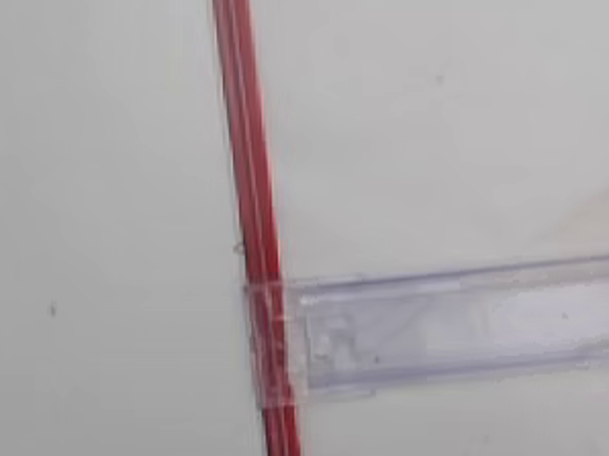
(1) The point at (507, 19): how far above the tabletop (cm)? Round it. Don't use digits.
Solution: zero centimetres
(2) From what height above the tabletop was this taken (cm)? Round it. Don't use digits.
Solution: thirty centimetres
